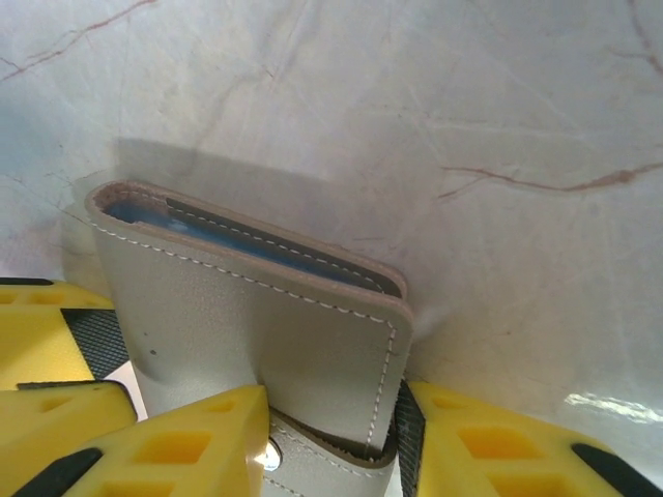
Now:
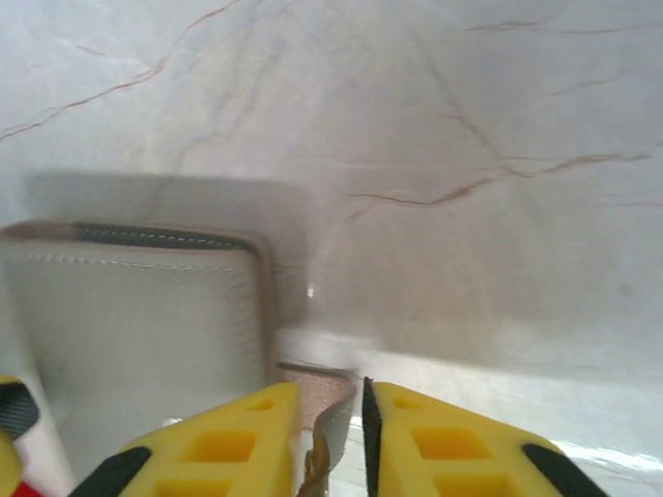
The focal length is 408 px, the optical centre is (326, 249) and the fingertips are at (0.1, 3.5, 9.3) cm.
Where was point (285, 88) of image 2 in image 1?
[362, 5]
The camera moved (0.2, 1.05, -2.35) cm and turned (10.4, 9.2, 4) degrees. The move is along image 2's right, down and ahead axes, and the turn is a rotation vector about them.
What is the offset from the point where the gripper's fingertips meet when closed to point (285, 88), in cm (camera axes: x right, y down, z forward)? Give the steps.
Same point in image 1: (362, 5)
Lens distortion: small
With the camera's turn undone = (362, 5) rotated by (-10.4, -9.2, -4) degrees = (283, 97)
Shift in y = 97 - 88 = 9 px, too small to triangulate
Depth by eye: about 8.7 cm
Right of the camera = (x - centre x) * depth / focal length = (285 - 326) * 8.7 / 408 = -0.9 cm
Down from the camera = (y - centre y) * depth / focal length = (88 - 249) * 8.7 / 408 = -3.4 cm
Offset = (right, down, depth) - fingertips = (-0.9, -3.4, 8.7) - (0.1, 3.5, 9.3) = (-1.0, -6.9, -0.6) cm
Between the fingers? no
